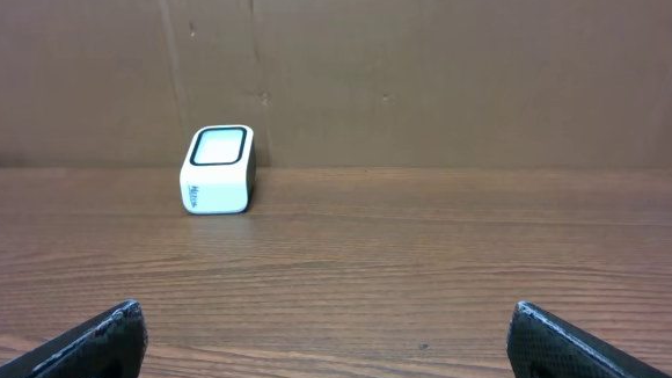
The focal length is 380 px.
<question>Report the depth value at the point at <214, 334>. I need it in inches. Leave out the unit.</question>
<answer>12.8</answer>
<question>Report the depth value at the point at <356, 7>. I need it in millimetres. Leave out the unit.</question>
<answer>531</answer>
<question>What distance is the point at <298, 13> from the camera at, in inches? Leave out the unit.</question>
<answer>21.3</answer>
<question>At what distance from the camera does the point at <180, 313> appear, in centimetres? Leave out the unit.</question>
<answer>34.8</answer>
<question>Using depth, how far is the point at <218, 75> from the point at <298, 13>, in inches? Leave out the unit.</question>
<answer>6.3</answer>
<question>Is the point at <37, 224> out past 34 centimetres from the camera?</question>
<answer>yes</answer>
